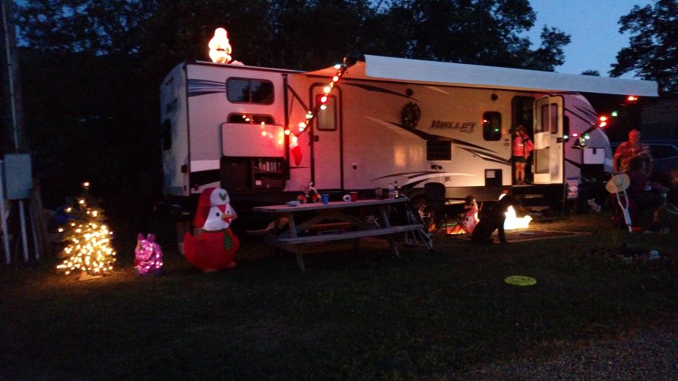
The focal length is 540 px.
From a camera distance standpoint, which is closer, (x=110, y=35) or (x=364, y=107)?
(x=364, y=107)

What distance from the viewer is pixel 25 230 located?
25.8 ft

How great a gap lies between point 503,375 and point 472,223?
5.90 m

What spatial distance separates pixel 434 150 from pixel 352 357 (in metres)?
6.89

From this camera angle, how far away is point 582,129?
1183cm

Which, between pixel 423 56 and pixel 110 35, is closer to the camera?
pixel 110 35

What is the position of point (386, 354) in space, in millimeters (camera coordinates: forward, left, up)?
(3963, -346, -1205)

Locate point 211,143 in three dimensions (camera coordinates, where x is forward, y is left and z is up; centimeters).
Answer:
(811, 192, 71)

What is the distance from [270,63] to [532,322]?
10488 mm

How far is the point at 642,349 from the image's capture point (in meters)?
4.04

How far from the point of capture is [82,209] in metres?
6.72

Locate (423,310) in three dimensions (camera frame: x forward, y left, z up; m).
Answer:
(5.00, -0.79, -1.12)

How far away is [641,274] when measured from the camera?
6.23 metres

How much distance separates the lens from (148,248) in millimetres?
6688

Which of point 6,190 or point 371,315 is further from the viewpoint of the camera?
point 6,190

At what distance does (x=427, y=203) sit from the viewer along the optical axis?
1004 centimetres

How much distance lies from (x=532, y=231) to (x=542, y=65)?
14381 millimetres

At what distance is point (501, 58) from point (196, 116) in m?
14.8

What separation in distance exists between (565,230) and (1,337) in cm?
899

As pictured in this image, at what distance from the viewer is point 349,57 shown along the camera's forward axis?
7.26 metres

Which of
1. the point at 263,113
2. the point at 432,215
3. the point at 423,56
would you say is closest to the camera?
the point at 263,113

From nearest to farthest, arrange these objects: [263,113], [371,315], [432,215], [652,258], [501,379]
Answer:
[501,379]
[371,315]
[652,258]
[263,113]
[432,215]

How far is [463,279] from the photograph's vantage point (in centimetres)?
613
